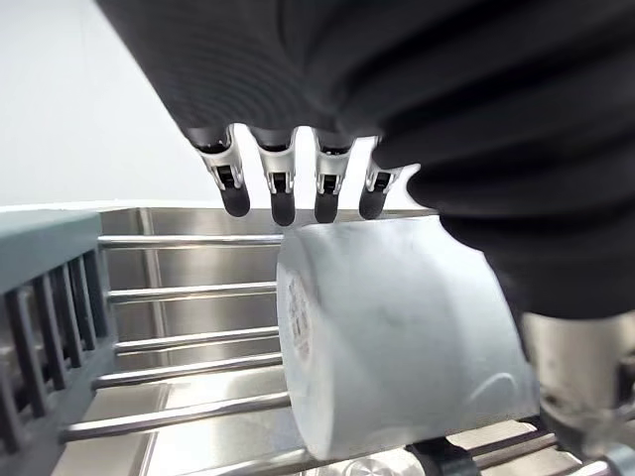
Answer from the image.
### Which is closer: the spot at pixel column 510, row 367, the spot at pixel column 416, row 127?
the spot at pixel column 416, row 127

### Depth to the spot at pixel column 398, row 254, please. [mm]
approx. 102 mm

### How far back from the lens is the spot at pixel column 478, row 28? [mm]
approx. 46 mm

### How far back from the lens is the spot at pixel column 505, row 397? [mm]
approx. 97 mm

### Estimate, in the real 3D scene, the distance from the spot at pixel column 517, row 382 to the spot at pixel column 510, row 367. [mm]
approx. 6 mm

